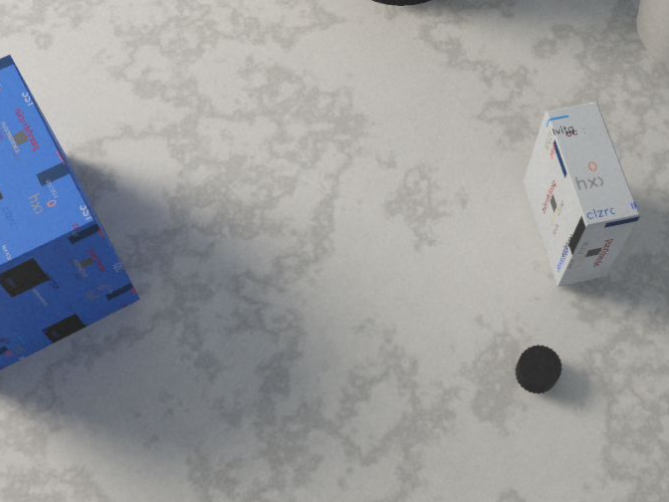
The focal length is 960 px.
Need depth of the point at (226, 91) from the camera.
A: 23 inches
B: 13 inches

A

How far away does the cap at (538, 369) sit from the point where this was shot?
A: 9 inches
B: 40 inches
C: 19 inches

C

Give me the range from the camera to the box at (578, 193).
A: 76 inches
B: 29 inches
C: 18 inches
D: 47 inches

C

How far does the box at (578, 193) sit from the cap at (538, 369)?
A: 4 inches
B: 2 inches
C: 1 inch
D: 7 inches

A

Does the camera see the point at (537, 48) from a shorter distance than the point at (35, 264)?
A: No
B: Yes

A

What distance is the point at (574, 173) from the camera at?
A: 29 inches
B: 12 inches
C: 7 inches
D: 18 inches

D

